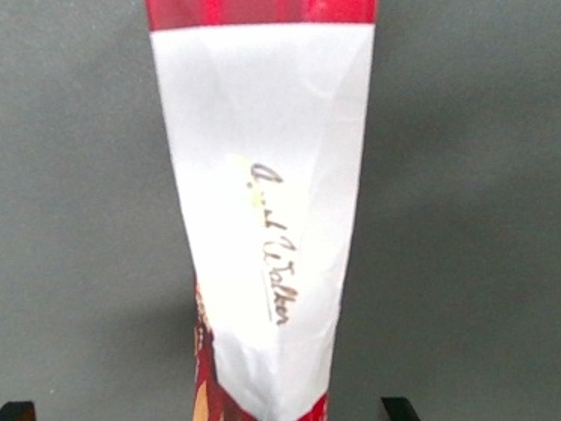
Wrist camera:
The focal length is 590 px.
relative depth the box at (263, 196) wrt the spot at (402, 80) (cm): -10.4
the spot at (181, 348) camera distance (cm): 23.1
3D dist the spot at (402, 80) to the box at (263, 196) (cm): 12.0
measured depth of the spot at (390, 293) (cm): 22.6
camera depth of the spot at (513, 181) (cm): 21.4
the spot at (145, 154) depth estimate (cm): 20.7
